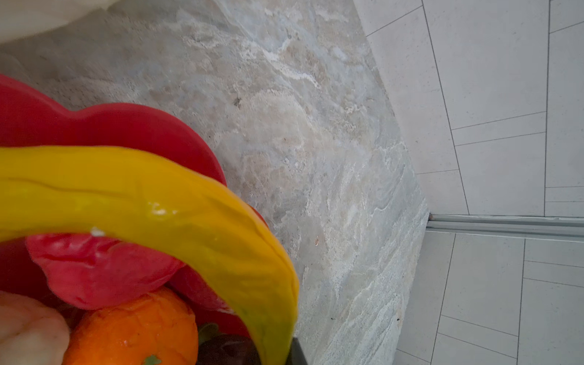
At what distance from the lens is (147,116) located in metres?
0.129

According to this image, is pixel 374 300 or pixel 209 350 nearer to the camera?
pixel 209 350

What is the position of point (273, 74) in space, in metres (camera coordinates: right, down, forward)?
(-0.021, -0.103, 0.269)

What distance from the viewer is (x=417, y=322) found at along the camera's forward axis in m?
0.556

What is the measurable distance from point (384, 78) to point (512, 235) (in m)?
0.447

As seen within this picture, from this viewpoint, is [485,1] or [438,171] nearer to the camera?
[485,1]

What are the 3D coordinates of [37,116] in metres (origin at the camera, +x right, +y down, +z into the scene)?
(-0.107, -0.026, 0.099)

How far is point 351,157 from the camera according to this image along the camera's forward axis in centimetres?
37.6

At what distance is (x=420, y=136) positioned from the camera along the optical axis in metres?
0.532

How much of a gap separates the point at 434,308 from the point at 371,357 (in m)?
0.241

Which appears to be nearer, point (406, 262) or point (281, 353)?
point (281, 353)

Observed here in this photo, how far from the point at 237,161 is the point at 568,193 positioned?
625mm

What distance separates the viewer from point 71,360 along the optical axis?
0.343 feet

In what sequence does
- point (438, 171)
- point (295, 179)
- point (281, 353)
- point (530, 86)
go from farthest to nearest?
1. point (438, 171)
2. point (530, 86)
3. point (295, 179)
4. point (281, 353)

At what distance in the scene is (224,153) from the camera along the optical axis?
219 millimetres

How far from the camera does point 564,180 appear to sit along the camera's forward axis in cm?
48.3

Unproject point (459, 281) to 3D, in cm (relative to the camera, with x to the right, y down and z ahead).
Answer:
(37.8, 21.3, 56.8)

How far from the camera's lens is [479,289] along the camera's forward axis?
0.539 metres

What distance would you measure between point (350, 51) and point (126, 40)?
0.303 m

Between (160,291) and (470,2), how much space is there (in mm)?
478

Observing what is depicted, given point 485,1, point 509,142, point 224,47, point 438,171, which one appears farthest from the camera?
point 438,171

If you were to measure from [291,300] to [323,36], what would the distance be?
0.332 meters

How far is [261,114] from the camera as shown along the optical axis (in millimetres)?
253
